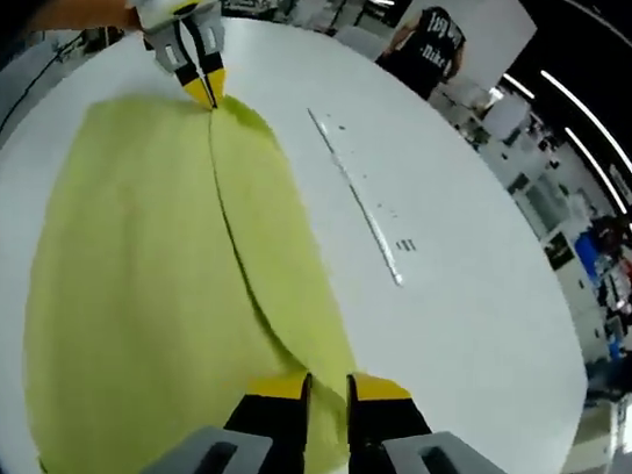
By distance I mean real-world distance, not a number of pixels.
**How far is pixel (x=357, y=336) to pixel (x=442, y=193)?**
Roughly 0.265 m

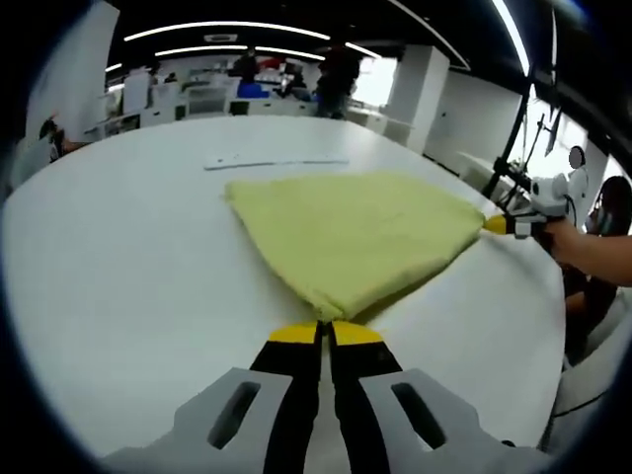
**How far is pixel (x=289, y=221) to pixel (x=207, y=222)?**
Roughly 0.089 m

